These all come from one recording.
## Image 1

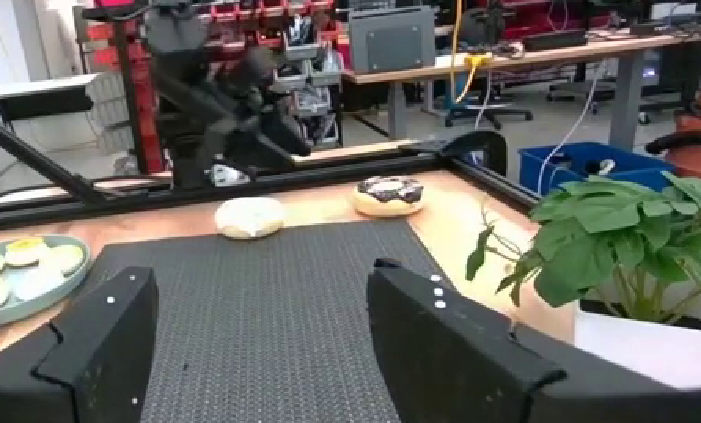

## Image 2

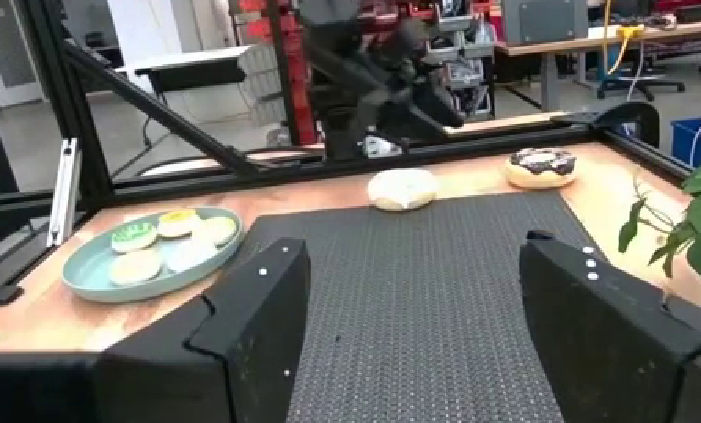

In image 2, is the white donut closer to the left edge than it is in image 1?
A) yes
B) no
B)
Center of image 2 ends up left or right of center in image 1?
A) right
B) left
B)
